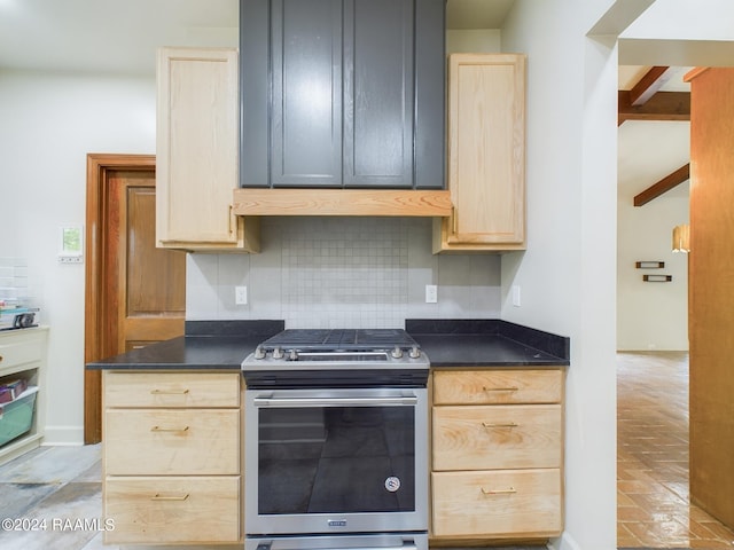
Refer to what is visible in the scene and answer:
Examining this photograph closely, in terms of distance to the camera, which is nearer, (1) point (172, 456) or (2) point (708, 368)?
(1) point (172, 456)

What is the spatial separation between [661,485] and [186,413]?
2711 mm

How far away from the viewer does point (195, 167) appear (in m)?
1.86

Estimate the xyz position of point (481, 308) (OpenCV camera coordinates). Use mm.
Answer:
(700, 208, 2271)

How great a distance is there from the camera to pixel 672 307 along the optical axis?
7020 millimetres

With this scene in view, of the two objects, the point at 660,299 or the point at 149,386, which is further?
the point at 660,299

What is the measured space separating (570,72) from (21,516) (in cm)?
340

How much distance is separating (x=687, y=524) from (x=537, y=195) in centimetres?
184

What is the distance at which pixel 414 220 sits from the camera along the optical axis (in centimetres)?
224

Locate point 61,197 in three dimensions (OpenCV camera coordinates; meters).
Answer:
(-2.26, -0.57, 2.73)

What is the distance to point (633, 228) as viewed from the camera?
23.2ft

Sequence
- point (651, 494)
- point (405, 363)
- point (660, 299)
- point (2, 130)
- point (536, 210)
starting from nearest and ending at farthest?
1. point (405, 363)
2. point (536, 210)
3. point (651, 494)
4. point (2, 130)
5. point (660, 299)

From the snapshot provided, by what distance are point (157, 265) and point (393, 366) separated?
2.13 metres

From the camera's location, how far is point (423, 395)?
5.05 ft

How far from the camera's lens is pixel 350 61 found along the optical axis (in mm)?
1820

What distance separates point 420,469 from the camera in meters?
1.54

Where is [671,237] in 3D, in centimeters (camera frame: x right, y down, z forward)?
(578, -71, 702)

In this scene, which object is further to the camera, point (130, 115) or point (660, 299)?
point (660, 299)

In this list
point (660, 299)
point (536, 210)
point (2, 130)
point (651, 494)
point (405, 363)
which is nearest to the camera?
point (405, 363)

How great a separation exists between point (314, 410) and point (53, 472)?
2106mm

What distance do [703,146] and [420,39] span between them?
1.67 meters

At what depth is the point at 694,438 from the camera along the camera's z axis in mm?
2105

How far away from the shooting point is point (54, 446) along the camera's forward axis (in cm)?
272
